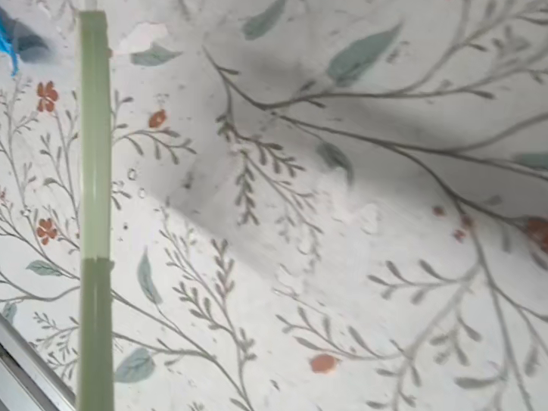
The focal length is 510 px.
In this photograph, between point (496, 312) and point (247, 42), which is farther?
point (247, 42)

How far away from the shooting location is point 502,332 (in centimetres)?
21.6

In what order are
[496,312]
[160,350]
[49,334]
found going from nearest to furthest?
1. [496,312]
2. [160,350]
3. [49,334]

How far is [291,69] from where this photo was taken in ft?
0.79

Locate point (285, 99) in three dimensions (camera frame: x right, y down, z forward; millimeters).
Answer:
(2, -44, 241)

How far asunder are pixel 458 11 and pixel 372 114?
4.3cm

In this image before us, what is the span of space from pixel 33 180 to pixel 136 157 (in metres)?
0.08

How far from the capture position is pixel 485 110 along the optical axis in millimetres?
219

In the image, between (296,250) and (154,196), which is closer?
(296,250)

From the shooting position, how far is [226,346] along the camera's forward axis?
0.25m

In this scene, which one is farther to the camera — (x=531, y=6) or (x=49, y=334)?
(x=49, y=334)

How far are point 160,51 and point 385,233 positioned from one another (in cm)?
13.5

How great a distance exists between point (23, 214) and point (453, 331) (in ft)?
0.76

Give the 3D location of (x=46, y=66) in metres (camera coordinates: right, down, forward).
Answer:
(-0.137, -0.081, 0.288)

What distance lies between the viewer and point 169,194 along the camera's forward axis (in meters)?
0.26

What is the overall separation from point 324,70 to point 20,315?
21.7cm

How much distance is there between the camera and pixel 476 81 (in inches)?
8.65

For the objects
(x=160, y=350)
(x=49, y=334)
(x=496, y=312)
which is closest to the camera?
(x=496, y=312)

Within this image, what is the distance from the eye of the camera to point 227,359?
0.808 feet

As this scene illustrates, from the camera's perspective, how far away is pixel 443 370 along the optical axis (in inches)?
8.68

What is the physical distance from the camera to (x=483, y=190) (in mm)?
218

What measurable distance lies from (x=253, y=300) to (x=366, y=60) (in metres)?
0.11

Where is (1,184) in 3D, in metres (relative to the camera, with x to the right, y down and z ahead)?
(-0.175, -0.014, 0.298)
